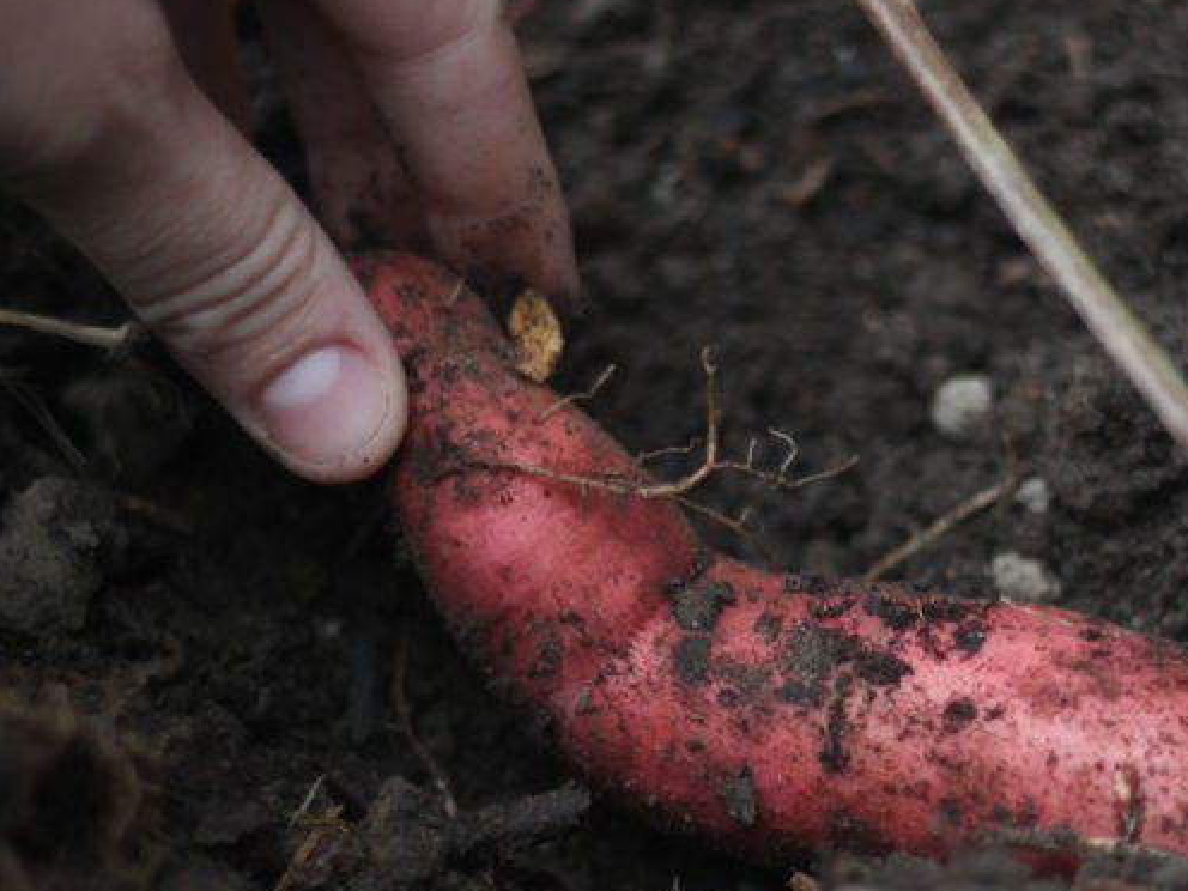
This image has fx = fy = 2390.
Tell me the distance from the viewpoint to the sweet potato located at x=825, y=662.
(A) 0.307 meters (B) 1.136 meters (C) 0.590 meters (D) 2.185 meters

(A)

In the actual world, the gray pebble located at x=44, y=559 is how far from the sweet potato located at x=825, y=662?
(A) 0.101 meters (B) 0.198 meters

(A)

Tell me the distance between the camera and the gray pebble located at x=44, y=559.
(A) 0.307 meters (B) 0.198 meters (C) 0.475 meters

(A)

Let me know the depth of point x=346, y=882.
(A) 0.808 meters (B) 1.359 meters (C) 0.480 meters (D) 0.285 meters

(D)

